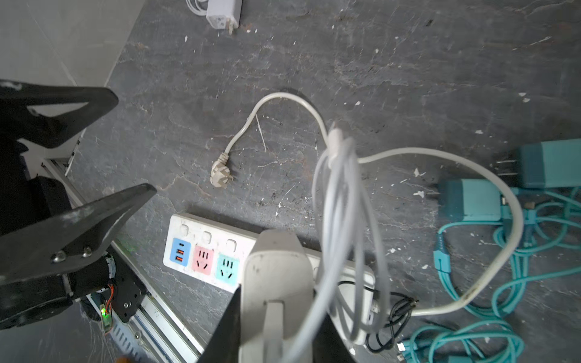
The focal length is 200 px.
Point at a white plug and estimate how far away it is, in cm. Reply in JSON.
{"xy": [222, 15], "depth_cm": 32.2}
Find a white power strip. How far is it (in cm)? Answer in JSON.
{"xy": [208, 248], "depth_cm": 29.7}
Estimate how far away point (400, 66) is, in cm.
26.2
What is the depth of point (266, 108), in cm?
31.8
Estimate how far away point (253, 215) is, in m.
0.31
